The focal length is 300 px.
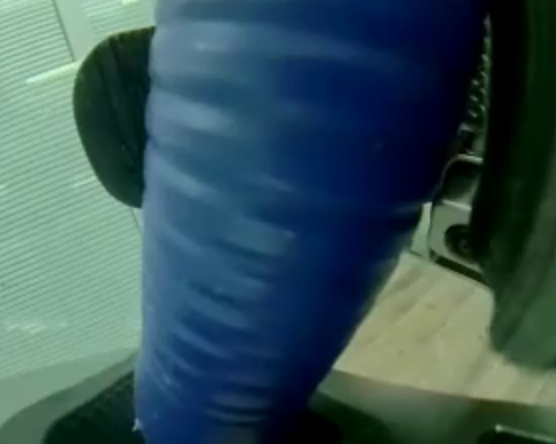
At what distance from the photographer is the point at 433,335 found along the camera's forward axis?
1.38m

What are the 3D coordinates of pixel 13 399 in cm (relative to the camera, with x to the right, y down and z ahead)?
(-97.3, 75.2, 80.6)

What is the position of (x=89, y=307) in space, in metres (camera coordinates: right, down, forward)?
(-0.660, 0.328, 0.933)

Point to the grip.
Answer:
(311, 45)

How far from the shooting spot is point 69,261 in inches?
34.25

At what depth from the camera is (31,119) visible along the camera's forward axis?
726 mm

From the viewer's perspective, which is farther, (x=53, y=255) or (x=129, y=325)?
(x=129, y=325)

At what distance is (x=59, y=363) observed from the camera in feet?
2.95

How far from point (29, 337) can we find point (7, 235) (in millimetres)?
401

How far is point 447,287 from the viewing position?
64.96 inches

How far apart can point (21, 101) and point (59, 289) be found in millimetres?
681

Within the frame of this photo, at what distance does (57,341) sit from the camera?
88.4 centimetres

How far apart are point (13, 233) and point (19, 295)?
23.2cm

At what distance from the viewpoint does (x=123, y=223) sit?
0.96m

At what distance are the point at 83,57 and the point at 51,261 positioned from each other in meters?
0.73

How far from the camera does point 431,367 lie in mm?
1210
